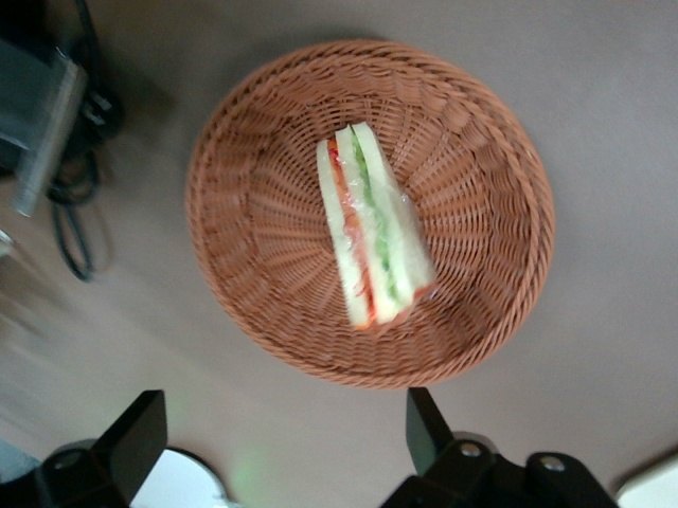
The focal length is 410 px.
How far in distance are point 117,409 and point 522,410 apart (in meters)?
0.54

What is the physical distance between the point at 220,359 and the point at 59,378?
0.911 ft

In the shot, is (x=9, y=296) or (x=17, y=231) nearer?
(x=17, y=231)

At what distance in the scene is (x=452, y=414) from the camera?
44.7cm

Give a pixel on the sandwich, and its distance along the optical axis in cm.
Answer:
(371, 228), 27.5 cm

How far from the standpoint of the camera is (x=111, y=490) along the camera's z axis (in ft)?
0.27

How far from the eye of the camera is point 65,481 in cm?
9.2

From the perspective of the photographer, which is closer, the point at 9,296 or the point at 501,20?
the point at 501,20

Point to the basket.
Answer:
[476,138]

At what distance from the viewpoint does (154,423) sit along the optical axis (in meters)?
0.14

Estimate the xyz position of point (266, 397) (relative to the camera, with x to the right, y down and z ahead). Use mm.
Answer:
(-93, 169, 502)

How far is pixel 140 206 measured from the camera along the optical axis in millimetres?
422

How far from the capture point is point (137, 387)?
55.3 cm

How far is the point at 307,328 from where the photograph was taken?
405mm

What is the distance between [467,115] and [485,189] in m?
0.07

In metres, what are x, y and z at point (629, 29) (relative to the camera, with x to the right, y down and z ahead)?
(0.190, -0.152, 0.270)

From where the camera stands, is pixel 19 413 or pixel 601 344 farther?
pixel 19 413

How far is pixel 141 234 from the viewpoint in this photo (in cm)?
43.8

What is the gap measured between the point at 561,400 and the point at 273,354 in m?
0.29
